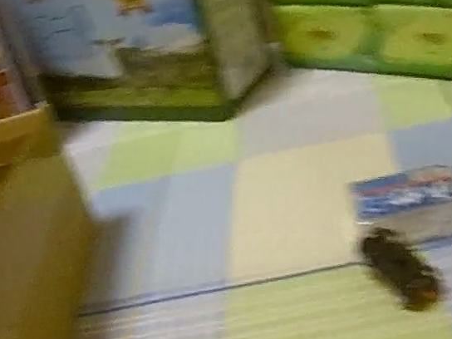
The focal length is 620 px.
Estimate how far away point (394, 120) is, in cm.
58.1
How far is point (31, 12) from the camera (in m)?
0.67
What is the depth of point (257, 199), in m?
0.54
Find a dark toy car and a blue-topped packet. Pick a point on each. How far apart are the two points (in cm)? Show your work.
Dark toy car: at (405, 273), depth: about 40.1 cm
Blue-topped packet: at (414, 198), depth: about 43.5 cm
Gap across the image: about 5.5 cm
Depth gap = 43.5 - 40.1 = 3.4 cm
Distance = sqrt(gap across the image^2 + depth gap^2) = sqrt(5.5^2 + 3.4^2) = 6.5 cm
